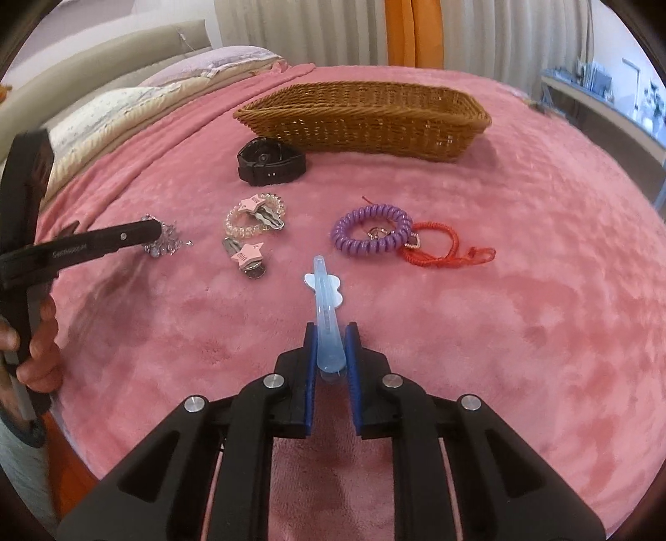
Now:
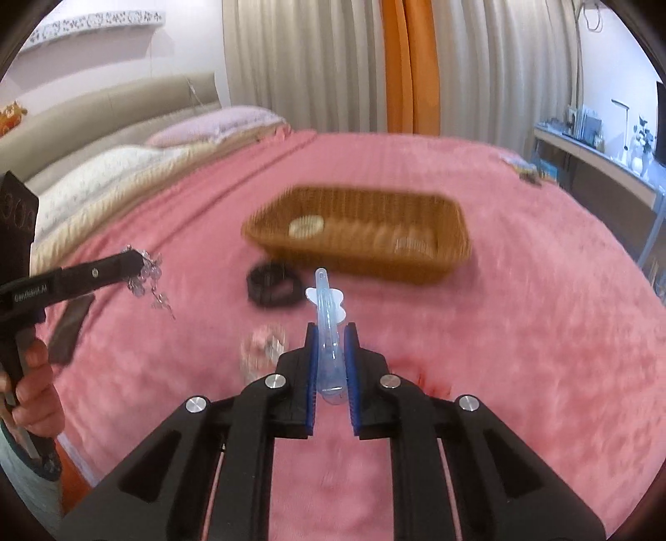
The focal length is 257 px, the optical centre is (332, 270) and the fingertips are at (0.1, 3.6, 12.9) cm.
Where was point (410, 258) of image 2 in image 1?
[424, 113]
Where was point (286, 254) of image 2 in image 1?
[282, 126]
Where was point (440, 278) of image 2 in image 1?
[457, 152]
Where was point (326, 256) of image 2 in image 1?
[326, 126]
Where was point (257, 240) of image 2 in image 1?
[251, 114]
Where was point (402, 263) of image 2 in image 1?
[415, 119]
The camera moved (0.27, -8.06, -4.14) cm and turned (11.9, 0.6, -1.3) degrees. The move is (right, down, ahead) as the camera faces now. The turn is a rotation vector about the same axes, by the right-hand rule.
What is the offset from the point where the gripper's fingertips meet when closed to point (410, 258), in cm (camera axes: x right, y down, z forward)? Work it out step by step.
Match in image 1: (424, 113)
Lens distortion: too large to triangulate
Estimated depth ≈ 25.1 cm
Right of the camera ≈ 7.9 cm
Down from the camera ≈ -1.2 cm
From the fingertips = (right, down, depth) - fingertips = (7.9, -1.2, 25.1) - (0.1, 3.6, 12.9) = (7.8, -4.8, 12.2) cm
Between the fingers? no
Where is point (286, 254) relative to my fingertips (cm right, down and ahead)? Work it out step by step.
Match in image 1: (282, 126)
Lens distortion: too large to triangulate
Estimated depth ≈ 31.9 cm
Right of the camera = (x - centre x) × depth / focal length = (286 - 332) × 31.9 / 257 = -5.7 cm
Down from the camera = (y - centre y) × depth / focal length = (254 - 270) × 31.9 / 257 = -2.0 cm
From the fingertips = (right, down, depth) - fingertips = (-5.7, -2.0, 31.9) - (0.1, 3.6, 12.9) = (-5.8, -5.6, 19.0) cm
Between the fingers? no
